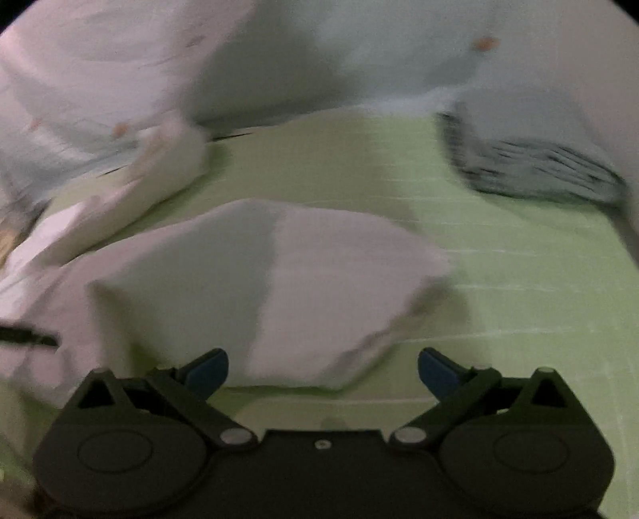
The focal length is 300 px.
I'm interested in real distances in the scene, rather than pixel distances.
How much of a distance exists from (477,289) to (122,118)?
2.545 ft

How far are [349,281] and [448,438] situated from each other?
18.6 cm

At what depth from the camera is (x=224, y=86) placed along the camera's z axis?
0.48m

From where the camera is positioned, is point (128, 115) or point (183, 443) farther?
point (128, 115)

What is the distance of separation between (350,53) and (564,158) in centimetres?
41.0

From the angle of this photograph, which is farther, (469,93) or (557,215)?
(469,93)

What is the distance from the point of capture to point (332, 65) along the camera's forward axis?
455mm

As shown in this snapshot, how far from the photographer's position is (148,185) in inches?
15.33

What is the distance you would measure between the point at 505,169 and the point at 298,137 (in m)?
0.34

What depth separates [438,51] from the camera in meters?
0.41

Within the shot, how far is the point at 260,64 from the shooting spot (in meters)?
0.45

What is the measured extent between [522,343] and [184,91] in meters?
0.68

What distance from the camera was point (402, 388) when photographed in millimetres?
174

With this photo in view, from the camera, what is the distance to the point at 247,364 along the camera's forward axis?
0.20 metres

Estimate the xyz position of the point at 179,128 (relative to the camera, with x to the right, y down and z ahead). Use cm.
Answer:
(-24.1, -24.8, 40.8)

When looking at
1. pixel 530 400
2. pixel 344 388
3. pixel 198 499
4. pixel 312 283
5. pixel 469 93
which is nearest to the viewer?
pixel 198 499

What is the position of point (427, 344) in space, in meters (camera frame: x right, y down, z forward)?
(0.070, 0.046, 0.191)

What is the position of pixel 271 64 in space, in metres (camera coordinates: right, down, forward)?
(-0.100, -0.403, 0.450)

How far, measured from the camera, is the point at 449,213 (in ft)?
0.92

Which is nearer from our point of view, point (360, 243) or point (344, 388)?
point (344, 388)

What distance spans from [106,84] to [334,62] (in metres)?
0.53

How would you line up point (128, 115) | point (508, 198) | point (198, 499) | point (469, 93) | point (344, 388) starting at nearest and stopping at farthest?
point (198, 499) < point (344, 388) < point (508, 198) < point (469, 93) < point (128, 115)

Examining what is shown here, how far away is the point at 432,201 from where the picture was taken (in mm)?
297
